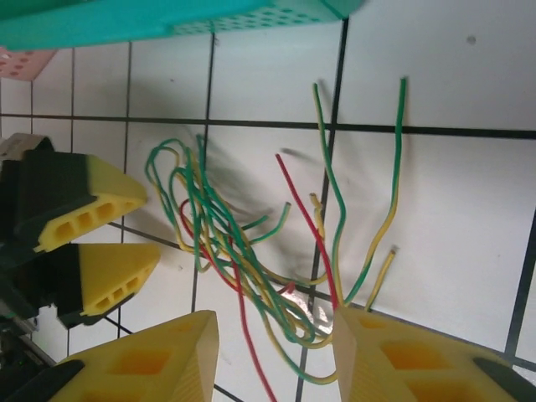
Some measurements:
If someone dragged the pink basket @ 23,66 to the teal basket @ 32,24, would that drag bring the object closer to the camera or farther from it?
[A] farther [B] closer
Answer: B
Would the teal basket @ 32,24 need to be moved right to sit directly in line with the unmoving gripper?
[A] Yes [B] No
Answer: A
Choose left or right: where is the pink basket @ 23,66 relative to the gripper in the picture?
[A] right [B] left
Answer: B
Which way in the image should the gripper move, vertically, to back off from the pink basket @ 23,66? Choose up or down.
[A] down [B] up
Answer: A
